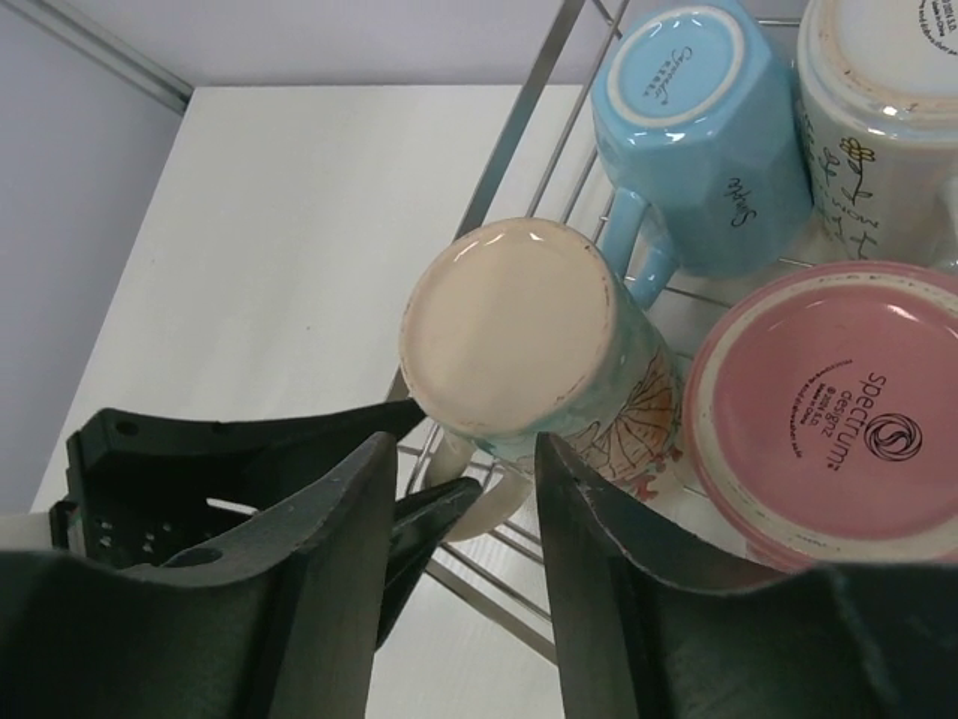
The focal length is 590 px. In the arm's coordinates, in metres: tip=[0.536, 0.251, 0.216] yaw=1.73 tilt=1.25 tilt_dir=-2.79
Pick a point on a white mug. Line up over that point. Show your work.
White mug: at (876, 59)
Going straight down, the gripper lands at: (513, 461)
Gap right in the image ≈ 0.111 m
Gap up in the image ≈ 0.104 m
Image right, in the arm's axes = (cos(yaw), sin(yaw)) = (cos(1.73), sin(1.73)) = (-0.159, 0.987)
Image up, in the arm's axes = (-sin(yaw), cos(yaw)) = (-0.987, -0.159)
Move = gap right × image right + gap up × image up = 0.111 × (-0.159, 0.987) + 0.104 × (-0.987, -0.159) = (-0.120, 0.093) m
Target = tip + move = (0.536, 0.251) + (-0.120, 0.093) = (0.416, 0.344) m
Length of the move = √((-0.120)² + 0.093²) = 0.152 m
Lined up before moving (within 0.02 m)? 0.152 ≥ 0.02, so no
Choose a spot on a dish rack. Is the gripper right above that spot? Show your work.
Dish rack: at (494, 572)
Going straight down, the gripper lands at: (513, 461)
Gap right in the image ≈ -0.091 m
Gap up in the image ≈ -0.034 m
Image right, in the arm's axes = (cos(yaw), sin(yaw)) = (cos(1.73), sin(1.73)) = (-0.159, 0.987)
Image up, in the arm's axes = (-sin(yaw), cos(yaw)) = (-0.987, -0.159)
Move = gap right × image right + gap up × image up = -0.091 × (-0.159, 0.987) + (-0.034) × (-0.987, -0.159) = (0.048, -0.084) m
Target = tip + move = (0.536, 0.251) + (0.048, -0.084) = (0.584, 0.167) m
Length of the move = √(0.048² + (-0.084)²) = 0.097 m
Lined up (within 0.02 m)? 0.097 ≥ 0.02, so no
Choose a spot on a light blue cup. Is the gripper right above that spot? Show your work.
Light blue cup: at (696, 138)
Going straight down, the gripper lands at: (513, 461)
Gap right in the image ≈ 0.060 m
Gap up in the image ≈ 0.105 m
Image right, in the arm's axes = (cos(yaw), sin(yaw)) = (cos(1.73), sin(1.73)) = (-0.159, 0.987)
Image up, in the arm's axes = (-sin(yaw), cos(yaw)) = (-0.987, -0.159)
Move = gap right × image right + gap up × image up = 0.060 × (-0.159, 0.987) + 0.105 × (-0.987, -0.159) = (-0.113, 0.043) m
Target = tip + move = (0.536, 0.251) + (-0.113, 0.043) = (0.423, 0.294) m
Length of the move = √((-0.113)² + 0.043²) = 0.121 m
Lined up (within 0.02 m)? 0.121 ≥ 0.02, so no
